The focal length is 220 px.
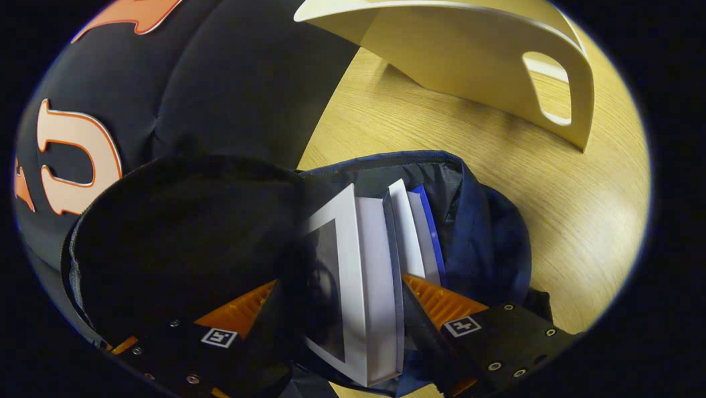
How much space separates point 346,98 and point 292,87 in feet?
0.305

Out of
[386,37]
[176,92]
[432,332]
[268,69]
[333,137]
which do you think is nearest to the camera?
[432,332]

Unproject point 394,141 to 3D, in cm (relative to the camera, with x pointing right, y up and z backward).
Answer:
(5.1, 7.7, -24.6)

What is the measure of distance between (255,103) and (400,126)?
0.208 metres

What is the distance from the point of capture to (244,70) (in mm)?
226

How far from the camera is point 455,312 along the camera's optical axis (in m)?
0.084

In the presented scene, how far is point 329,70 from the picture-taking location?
0.312 meters

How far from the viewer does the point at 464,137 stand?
0.179 metres

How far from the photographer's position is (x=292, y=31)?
0.770ft

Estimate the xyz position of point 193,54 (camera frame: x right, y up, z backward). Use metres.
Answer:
(-0.210, 0.223, -0.164)

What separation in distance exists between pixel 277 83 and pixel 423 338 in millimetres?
364

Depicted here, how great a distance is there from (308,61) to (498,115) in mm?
297

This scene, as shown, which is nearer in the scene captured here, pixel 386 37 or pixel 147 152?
pixel 386 37

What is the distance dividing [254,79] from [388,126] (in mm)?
208

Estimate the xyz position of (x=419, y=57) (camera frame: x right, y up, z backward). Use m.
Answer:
(0.059, 0.127, -0.132)

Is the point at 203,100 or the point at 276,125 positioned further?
the point at 276,125

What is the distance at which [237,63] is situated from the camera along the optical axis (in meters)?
0.214

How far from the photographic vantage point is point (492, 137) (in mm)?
157

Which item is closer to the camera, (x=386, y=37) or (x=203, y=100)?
(x=386, y=37)

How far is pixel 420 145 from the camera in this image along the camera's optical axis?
0.217 meters

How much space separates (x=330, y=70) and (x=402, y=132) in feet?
0.675

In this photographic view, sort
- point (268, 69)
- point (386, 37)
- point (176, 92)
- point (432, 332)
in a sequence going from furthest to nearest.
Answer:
point (268, 69), point (176, 92), point (386, 37), point (432, 332)

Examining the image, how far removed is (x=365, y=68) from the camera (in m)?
0.299
